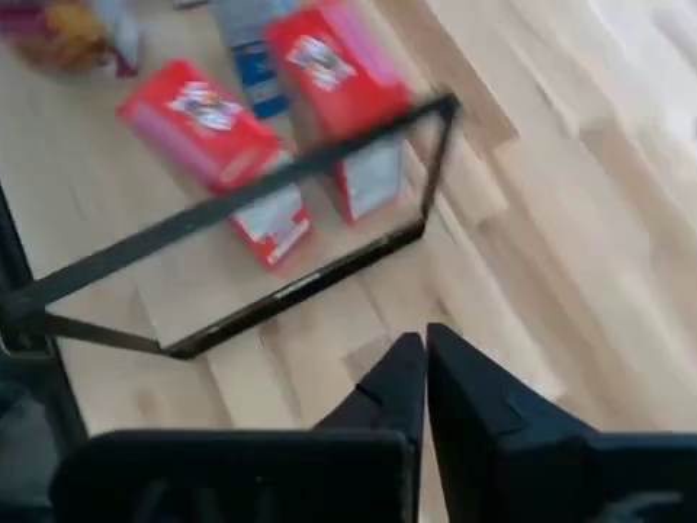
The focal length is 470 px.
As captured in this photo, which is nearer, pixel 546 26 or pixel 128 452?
pixel 128 452

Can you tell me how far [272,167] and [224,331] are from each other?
6.95 inches

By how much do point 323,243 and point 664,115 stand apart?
0.325 meters

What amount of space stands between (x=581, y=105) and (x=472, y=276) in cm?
18.9

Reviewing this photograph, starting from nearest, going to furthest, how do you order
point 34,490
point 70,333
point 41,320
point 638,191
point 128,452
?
1. point 128,452
2. point 41,320
3. point 70,333
4. point 34,490
5. point 638,191

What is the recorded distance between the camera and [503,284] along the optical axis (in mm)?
361

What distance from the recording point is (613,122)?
395 millimetres

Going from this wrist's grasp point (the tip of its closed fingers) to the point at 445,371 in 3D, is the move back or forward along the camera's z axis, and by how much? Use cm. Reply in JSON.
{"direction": "back", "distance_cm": 2.8}

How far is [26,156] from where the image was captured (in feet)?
1.350

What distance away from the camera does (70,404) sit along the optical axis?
13.78 inches

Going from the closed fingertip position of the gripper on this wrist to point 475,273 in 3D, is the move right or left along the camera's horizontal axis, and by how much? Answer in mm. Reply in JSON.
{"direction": "right", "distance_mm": 82}

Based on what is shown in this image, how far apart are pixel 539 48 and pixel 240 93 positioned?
0.272 meters

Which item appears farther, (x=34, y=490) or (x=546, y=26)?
(x=546, y=26)

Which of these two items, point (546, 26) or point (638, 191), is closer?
point (638, 191)

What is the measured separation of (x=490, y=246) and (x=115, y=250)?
0.896ft

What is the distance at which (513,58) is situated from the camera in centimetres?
41.9

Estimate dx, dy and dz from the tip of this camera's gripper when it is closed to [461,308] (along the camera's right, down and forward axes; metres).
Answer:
(0.069, 0.018, 0.249)

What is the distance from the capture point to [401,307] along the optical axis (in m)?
0.360

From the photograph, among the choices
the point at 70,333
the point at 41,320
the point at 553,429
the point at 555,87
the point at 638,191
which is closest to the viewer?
the point at 553,429

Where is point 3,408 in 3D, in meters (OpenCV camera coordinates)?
(-0.242, 0.104, 0.345)

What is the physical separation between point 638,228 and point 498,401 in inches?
14.70

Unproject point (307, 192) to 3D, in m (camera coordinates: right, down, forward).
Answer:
(-0.028, -0.049, 0.335)

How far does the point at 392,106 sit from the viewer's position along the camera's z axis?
0.220 metres

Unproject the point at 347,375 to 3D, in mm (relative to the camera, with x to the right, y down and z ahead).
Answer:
(0, 84, 348)

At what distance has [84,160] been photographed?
0.407 metres

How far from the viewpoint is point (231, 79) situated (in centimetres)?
37.6

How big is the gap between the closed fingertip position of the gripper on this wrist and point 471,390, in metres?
0.038
